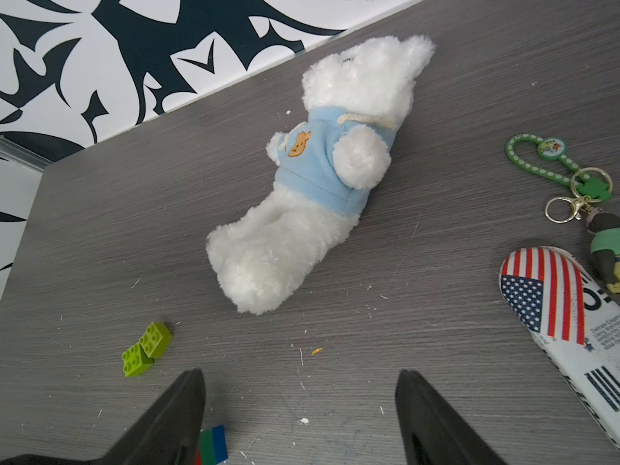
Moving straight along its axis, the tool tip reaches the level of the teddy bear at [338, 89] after 25.6 cm.
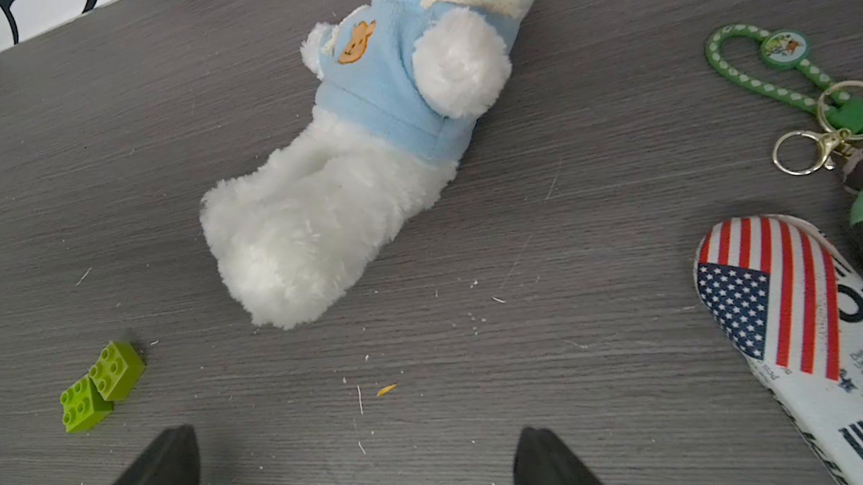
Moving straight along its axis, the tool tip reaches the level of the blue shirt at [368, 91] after 21.1 cm.
